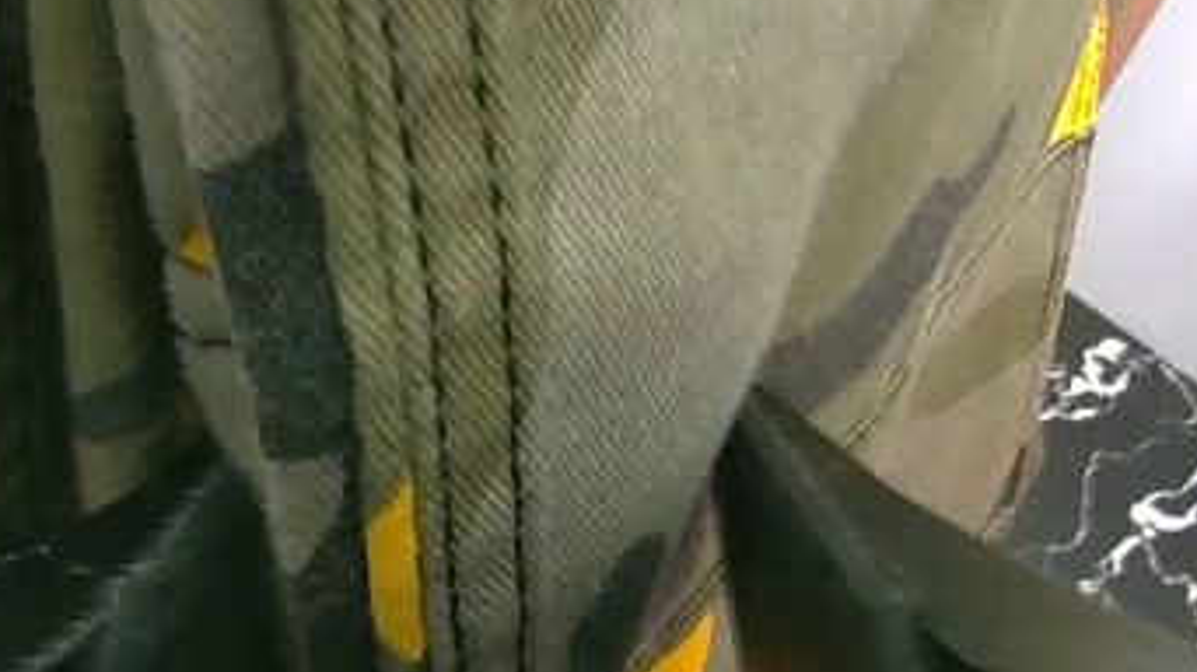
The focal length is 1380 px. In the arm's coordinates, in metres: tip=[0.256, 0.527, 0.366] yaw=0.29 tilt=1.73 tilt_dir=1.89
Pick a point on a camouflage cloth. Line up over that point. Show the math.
Camouflage cloth: pixel (498, 15)
Going straight down, the gripper lands at: (508, 417)
Error right in the picture ≈ -0.010 m
Error up in the picture ≈ -0.025 m (measured in the arm's xy plane; from this camera angle, the point appears above the landing spot)
Picture right, in the arm's axes = (cos(yaw), sin(yaw)) = (cos(0.29), sin(0.29)) = (0.958, 0.286)
Picture up, in the arm's axes = (-sin(yaw), cos(yaw)) = (-0.286, 0.958)
Move = error right × picture right + error up × picture up = -0.010 × (0.958, 0.286) + (-0.025) × (-0.286, 0.958) = (-0.002, -0.027) m
Goal = tip + move = (0.256, 0.527) + (-0.002, -0.027) = (0.254, 0.500) m
Length of the move = √((-0.002)² + (-0.027)²) = 0.027 m
Lined up already (within 0.02 m)? 0.027 ≥ 0.02, so no
